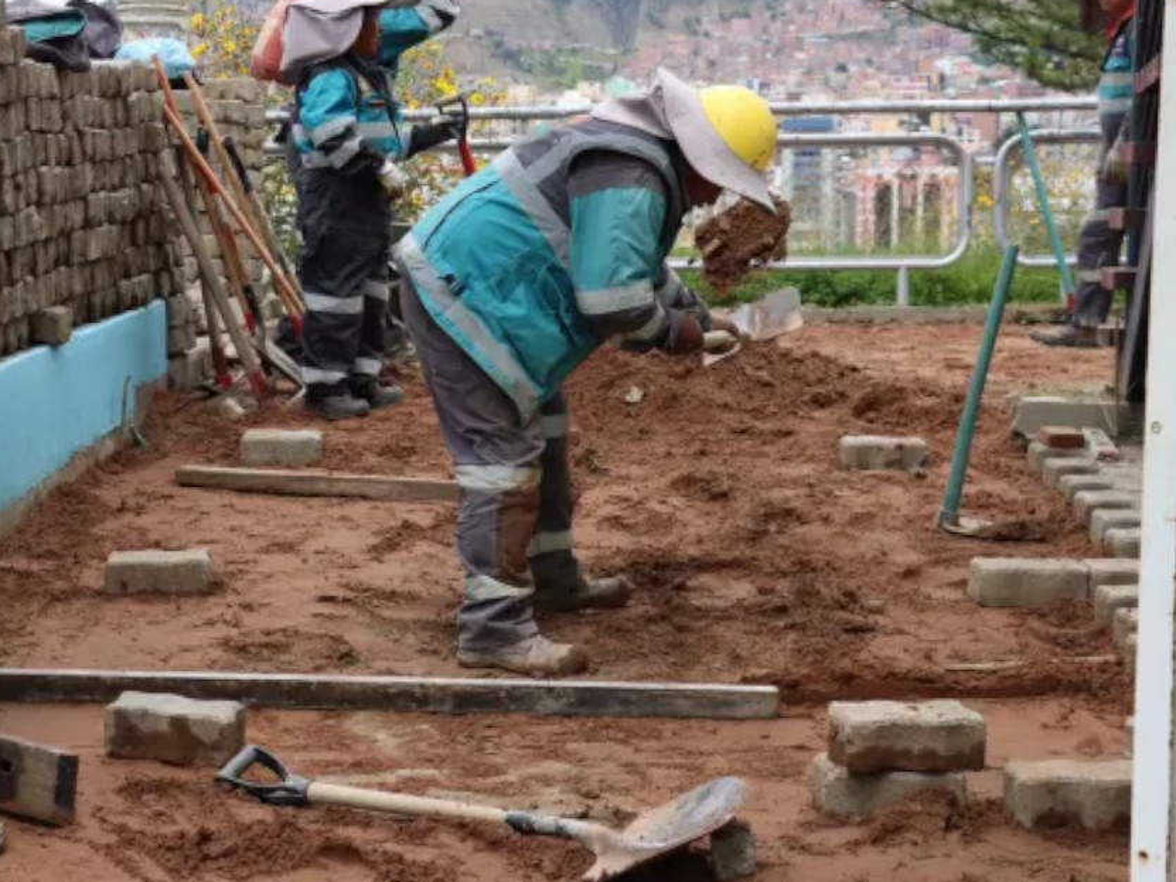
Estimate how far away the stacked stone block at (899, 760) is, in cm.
504.7
